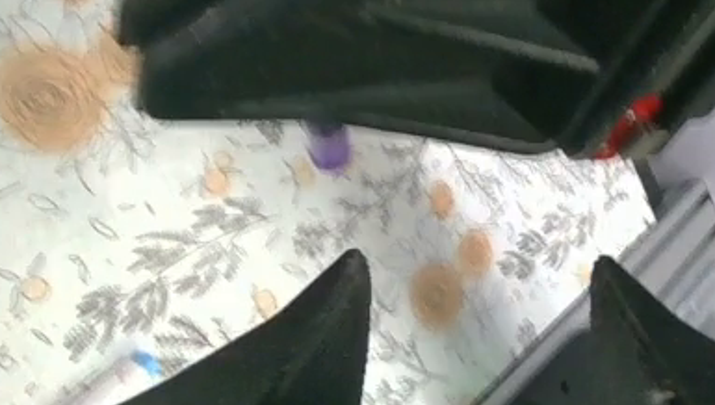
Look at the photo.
Pixel (370, 38) sits 0.133m from the camera.
The distance between the camera and pixel (168, 363) comes out to 0.360m.
The distance from pixel (686, 255) to pixel (652, 13) is 0.528m.
The camera sees pixel (686, 255) at a depth of 0.607m.
